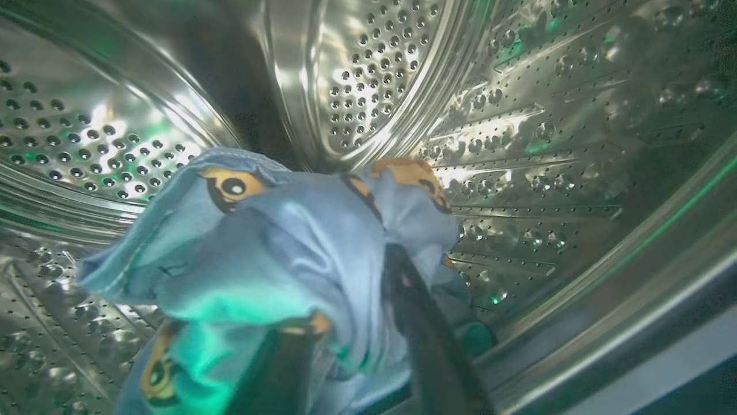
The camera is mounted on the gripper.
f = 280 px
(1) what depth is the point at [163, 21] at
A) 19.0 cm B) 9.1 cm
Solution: A) 19.0 cm
